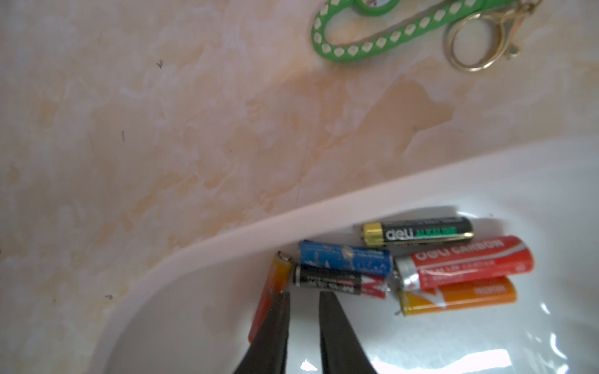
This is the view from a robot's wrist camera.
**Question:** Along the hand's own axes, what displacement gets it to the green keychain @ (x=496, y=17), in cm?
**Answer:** 8.6 right; 10.8 up; 5.3 forward

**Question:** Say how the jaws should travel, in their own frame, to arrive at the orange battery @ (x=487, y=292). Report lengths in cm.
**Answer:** 7.7 right; 1.1 up; 0.4 back

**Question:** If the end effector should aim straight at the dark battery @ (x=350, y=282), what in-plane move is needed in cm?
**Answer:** 2.2 right; 0.8 up

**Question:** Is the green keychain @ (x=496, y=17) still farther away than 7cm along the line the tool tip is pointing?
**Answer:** no

